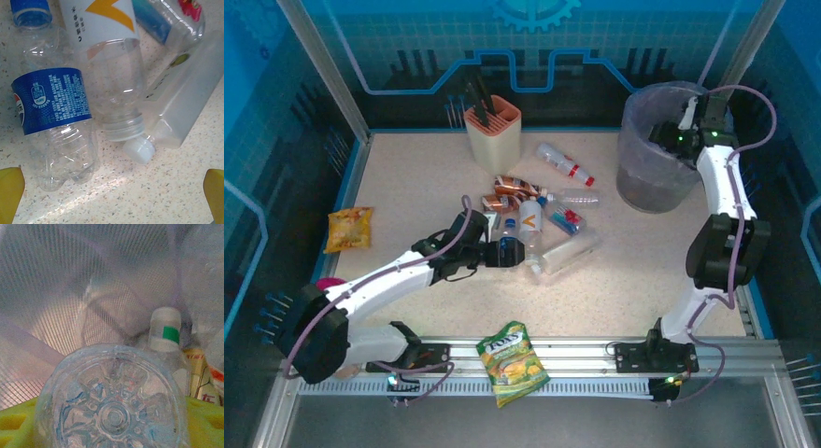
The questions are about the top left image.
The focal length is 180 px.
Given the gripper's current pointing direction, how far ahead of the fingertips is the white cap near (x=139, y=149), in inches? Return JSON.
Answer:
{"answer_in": 3.0}
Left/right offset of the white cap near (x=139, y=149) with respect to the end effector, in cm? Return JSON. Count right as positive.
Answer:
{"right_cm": 2.6}
